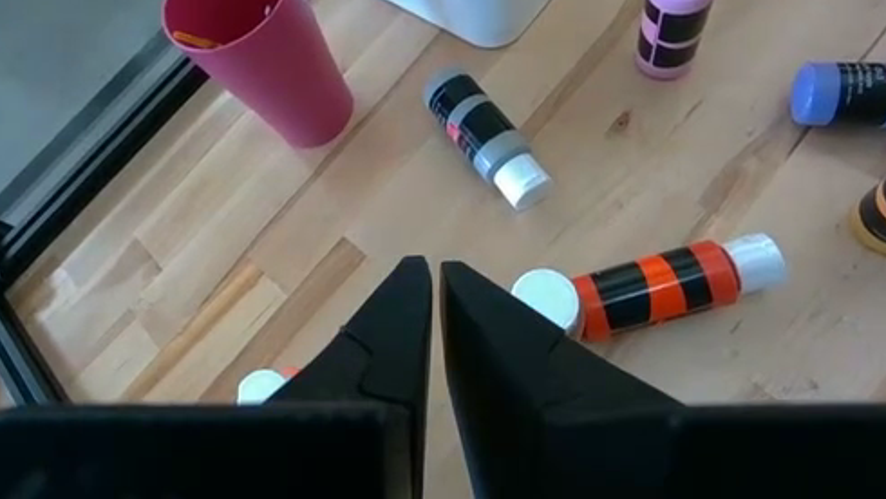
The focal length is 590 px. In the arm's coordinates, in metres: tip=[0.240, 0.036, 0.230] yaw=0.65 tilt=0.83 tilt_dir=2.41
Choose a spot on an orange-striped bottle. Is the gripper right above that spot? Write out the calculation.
Orange-striped bottle: pixel (664, 284)
Going straight down, the gripper lands at: (488, 407)
Gap right in the image ≈ 0.090 m
Gap up in the image ≈ 0.049 m
Image right, in the arm's axes = (cos(yaw), sin(yaw)) = (cos(0.65), sin(0.65)) = (0.796, 0.605)
Image up, in the arm's axes = (-sin(yaw), cos(yaw)) = (-0.605, 0.796)
Move = gap right × image right + gap up × image up = 0.090 × (0.796, 0.605) + 0.049 × (-0.605, 0.796) = (0.042, 0.093) m
Target = tip + move = (0.240, 0.036) + (0.042, 0.093) = (0.282, 0.129) m
Length of the move = √(0.042² + 0.093²) = 0.102 m
Lined up (within 0.02 m)? 0.102 ≥ 0.02, so no
